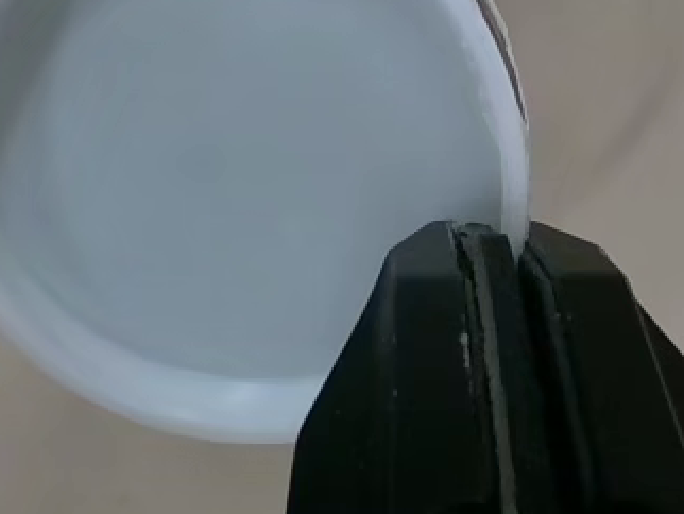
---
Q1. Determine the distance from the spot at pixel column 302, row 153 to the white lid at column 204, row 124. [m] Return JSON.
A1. {"answer_m": 0.013}

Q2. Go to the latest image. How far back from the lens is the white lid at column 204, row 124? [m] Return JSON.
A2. {"answer_m": 0.107}

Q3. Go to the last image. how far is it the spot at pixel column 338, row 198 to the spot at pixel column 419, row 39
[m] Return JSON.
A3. {"answer_m": 0.023}

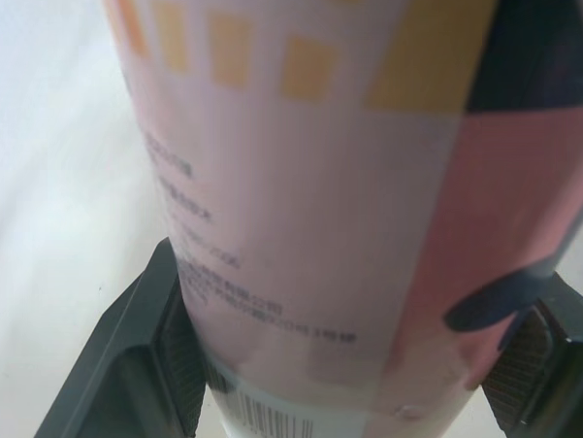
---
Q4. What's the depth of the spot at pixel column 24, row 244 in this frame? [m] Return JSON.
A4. {"answer_m": 0.182}

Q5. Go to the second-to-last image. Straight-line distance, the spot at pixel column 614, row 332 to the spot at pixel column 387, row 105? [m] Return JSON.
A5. {"answer_m": 0.045}

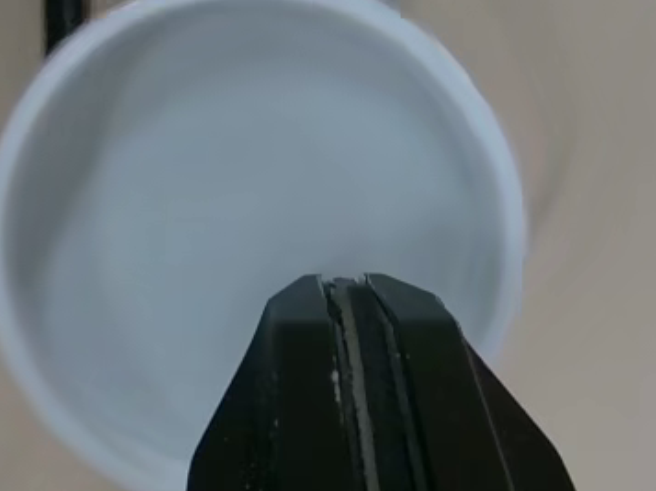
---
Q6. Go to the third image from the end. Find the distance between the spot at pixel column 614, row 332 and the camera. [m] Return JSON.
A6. {"answer_m": 0.068}

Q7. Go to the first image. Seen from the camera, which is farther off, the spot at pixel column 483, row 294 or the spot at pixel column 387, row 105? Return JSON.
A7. {"answer": "spot at pixel column 387, row 105"}

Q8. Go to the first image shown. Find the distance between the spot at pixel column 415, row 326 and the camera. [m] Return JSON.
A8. {"answer_m": 0.069}

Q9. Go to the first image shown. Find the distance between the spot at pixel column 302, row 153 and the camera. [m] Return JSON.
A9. {"answer_m": 0.107}

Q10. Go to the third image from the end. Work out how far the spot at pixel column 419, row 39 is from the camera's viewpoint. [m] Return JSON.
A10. {"answer_m": 0.098}

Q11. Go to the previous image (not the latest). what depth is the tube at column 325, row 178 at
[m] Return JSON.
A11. {"answer_m": 0.043}

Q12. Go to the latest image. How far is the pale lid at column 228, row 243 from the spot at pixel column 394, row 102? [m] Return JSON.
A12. {"answer_m": 0.031}

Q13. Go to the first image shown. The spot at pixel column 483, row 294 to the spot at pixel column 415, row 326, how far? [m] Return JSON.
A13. {"answer_m": 0.008}

